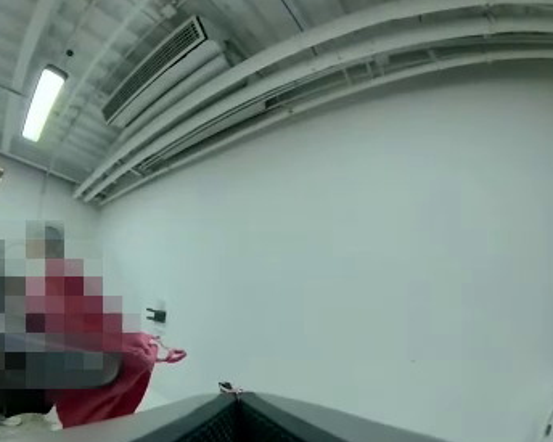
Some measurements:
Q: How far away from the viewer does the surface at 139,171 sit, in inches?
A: 106.8 in.
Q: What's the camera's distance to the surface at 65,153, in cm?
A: Depth: 276.4 cm.
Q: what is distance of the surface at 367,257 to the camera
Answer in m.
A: Estimated at 1.177 m.
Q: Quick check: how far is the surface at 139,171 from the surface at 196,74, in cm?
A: It's about 164.3 cm.
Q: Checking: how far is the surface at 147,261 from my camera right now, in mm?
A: That's 2170 mm.
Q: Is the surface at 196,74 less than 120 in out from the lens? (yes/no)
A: Yes.
